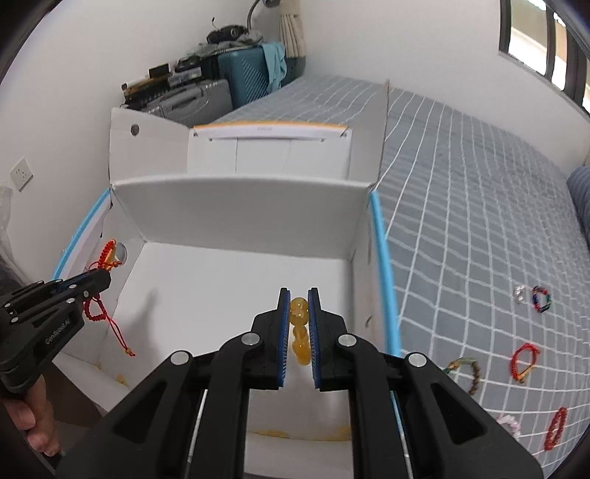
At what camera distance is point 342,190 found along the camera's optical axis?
8.38 inches

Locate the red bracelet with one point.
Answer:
[107, 254]

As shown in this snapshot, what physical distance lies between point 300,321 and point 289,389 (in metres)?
0.133

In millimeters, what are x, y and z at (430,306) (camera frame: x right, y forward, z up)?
(164, 245, -84)

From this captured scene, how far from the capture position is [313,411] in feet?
0.582

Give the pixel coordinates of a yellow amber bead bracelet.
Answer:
(298,313)

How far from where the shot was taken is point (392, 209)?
36.8cm

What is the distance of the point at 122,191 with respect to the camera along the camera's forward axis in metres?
0.231

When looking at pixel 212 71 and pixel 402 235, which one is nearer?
pixel 402 235

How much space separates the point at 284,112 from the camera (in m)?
0.715

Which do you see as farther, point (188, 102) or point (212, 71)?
point (212, 71)

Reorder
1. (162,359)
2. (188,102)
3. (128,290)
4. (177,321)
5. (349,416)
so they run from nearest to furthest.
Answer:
(349,416)
(162,359)
(177,321)
(128,290)
(188,102)

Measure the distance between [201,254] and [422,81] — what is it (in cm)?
113.3

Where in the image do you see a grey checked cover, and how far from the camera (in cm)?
(479, 220), 35.8 cm

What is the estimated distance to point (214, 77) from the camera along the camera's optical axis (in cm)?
73.2

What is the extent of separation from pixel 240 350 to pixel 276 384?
0.016 meters

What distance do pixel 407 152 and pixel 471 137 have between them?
0.411 meters

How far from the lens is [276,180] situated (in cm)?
21.3

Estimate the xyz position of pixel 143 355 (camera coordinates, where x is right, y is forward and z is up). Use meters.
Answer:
(-0.192, 0.201, -0.141)

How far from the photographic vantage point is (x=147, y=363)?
19.5 centimetres
